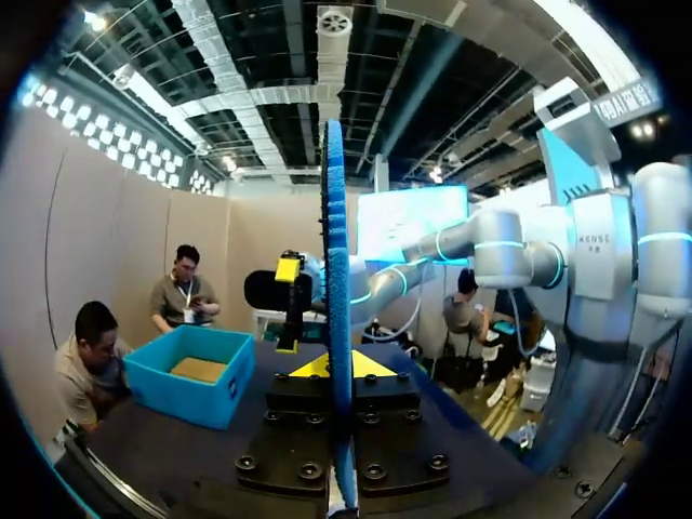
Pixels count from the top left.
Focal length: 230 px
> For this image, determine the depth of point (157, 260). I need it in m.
1.80 m
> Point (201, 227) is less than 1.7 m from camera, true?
no
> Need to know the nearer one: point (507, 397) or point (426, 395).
point (426, 395)
